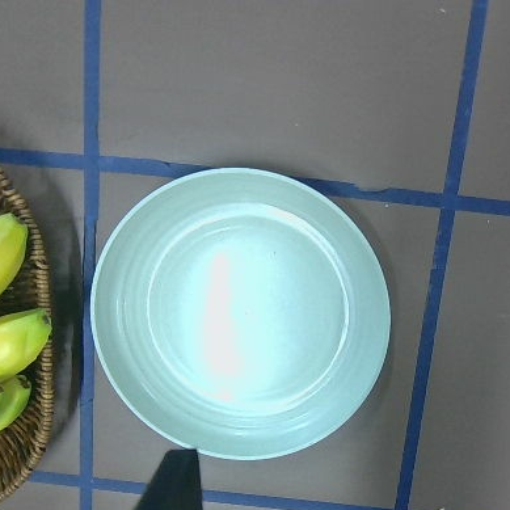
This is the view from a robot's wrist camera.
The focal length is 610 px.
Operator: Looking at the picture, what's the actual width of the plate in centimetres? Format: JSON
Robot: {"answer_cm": 19.6}
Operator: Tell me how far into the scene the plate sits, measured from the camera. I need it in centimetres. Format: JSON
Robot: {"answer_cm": 42.0}
